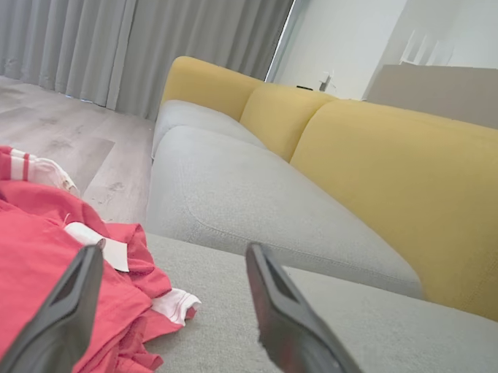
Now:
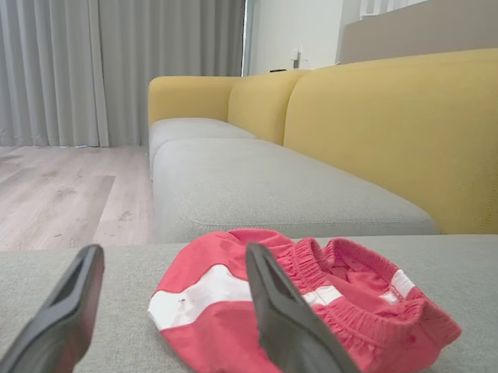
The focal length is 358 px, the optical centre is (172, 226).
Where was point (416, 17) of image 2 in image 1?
[455, 80]
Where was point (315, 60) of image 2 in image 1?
[343, 90]
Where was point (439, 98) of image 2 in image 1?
[462, 169]
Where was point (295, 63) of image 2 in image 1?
[322, 86]
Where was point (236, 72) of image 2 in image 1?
[261, 75]
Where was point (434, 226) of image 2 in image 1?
[420, 289]
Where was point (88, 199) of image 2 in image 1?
[83, 159]
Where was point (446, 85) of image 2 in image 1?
[473, 158]
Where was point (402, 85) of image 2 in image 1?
[429, 144]
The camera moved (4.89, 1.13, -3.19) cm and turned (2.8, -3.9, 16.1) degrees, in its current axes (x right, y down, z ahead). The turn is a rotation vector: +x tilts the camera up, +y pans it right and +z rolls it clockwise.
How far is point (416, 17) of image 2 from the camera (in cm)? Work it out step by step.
In image 1: (455, 80)
Lens distortion: too large to triangulate
Estimated depth ~ 124.6 cm
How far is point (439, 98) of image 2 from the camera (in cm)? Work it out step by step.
In image 1: (462, 169)
Lens distortion: too large to triangulate
Estimated depth ~ 77.7 cm
